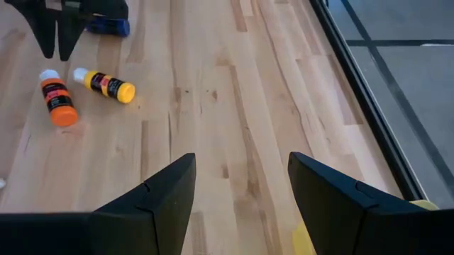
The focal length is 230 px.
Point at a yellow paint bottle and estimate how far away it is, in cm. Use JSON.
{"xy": [117, 89], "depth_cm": 37.1}
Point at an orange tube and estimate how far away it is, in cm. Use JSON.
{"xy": [57, 98], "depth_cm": 35.2}
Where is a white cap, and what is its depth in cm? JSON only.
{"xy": [81, 71], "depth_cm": 38.7}
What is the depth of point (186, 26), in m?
0.502
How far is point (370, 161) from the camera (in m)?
0.392
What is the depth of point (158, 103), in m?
0.404
